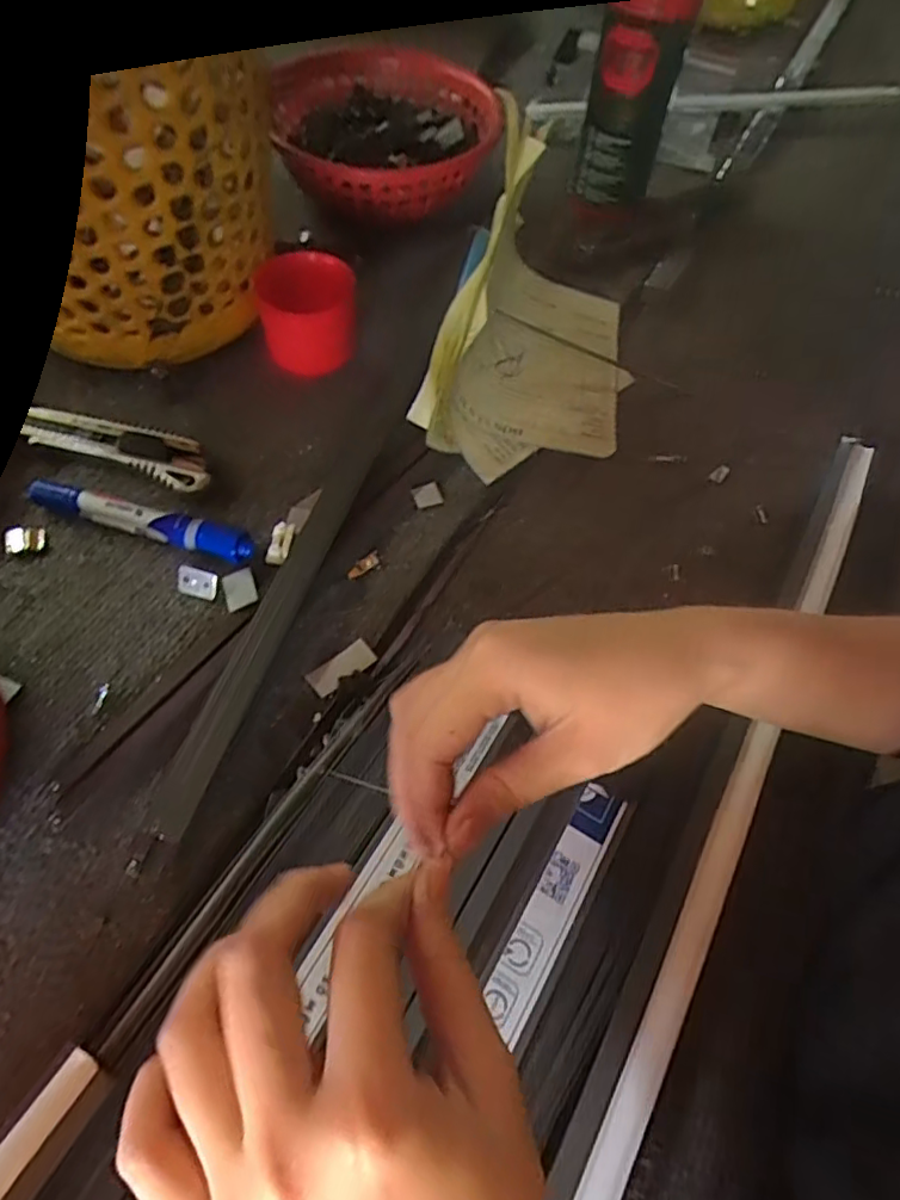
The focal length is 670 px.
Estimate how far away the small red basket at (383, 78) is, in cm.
53.2
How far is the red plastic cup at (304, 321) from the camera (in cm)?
44.6
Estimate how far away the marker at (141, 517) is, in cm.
38.5
